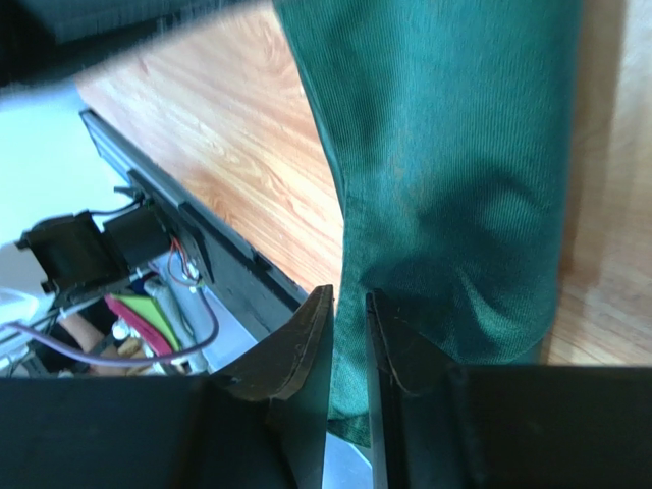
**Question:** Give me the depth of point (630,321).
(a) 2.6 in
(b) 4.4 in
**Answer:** b

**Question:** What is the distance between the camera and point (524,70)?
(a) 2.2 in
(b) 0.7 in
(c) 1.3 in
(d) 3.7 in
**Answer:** d

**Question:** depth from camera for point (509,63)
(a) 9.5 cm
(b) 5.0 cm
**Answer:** a

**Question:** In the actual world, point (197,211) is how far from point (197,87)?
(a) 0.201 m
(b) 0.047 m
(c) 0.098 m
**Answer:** a

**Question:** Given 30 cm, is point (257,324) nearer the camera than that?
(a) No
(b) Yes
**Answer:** a

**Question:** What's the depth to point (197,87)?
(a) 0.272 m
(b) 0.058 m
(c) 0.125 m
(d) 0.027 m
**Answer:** a

